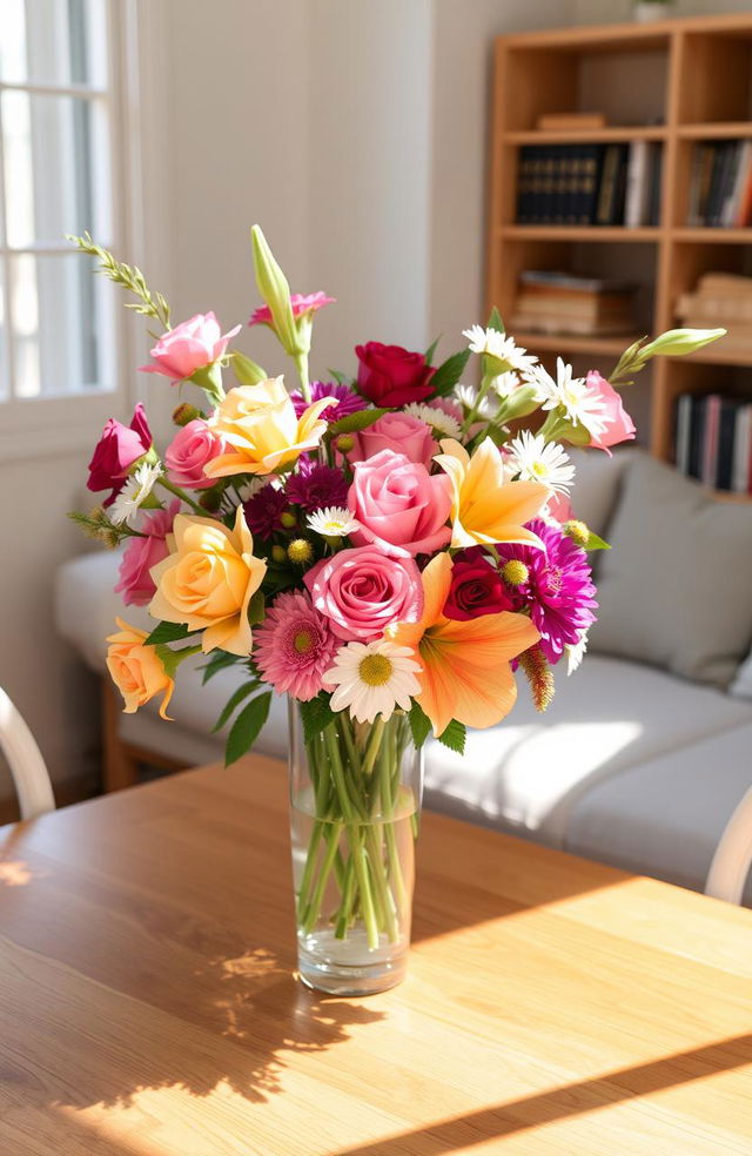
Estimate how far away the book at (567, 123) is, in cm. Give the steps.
Opposite edges: (536, 123), (606, 121)
True span ≈ 19.3 cm
Apparent span = √((606 − 536)² + (123 − 121)²) = 70 px
Focal length ≈ 1390 px
Depth = focal length × true span / apparent span = 1390 × 19.3 / 70 = 383.2 cm
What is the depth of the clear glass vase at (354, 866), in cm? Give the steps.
Opposite edges: (343, 714), (343, 996)
True span ≈ 23.5 cm
Apparent span = 996 − 714 = 282 px
Depth = focal length × true span / apparent span = 1390 × 23.5 / 282 = 115.8 cm
